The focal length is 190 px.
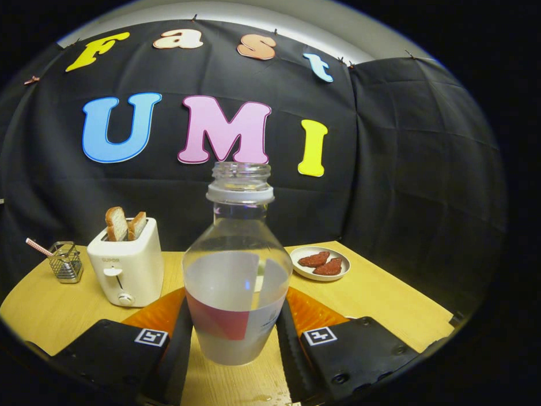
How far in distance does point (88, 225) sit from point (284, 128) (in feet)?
2.959

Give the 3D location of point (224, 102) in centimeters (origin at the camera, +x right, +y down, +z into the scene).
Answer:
(-15.3, -44.1, 60.6)

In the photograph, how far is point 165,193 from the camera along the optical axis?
1.877ft

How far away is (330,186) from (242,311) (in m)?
0.933

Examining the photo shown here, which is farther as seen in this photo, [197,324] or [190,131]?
[190,131]

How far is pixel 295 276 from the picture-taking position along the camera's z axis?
1.608ft

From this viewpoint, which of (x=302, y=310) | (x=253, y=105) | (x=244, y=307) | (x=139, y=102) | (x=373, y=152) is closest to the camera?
(x=244, y=307)

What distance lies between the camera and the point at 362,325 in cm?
6.7

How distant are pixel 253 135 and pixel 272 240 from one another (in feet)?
2.212

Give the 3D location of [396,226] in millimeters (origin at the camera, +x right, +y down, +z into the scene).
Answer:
(693, 130, 852)

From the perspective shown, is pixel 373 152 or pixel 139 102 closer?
pixel 139 102

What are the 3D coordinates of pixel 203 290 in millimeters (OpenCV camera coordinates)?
(-31, 49, 79)

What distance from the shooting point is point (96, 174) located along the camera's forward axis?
16.92 inches

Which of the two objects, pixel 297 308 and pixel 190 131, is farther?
pixel 190 131

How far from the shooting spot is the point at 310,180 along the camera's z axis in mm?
863

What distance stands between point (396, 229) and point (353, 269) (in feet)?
1.698

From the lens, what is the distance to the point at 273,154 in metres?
0.744

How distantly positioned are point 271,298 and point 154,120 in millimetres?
688

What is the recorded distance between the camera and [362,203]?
101.2 centimetres

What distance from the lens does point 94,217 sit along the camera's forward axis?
445 millimetres

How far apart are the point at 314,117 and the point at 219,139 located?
0.495m

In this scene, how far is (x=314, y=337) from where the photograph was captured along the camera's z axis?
0.063m

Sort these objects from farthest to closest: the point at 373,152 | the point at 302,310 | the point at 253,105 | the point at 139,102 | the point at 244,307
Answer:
the point at 373,152, the point at 253,105, the point at 139,102, the point at 302,310, the point at 244,307
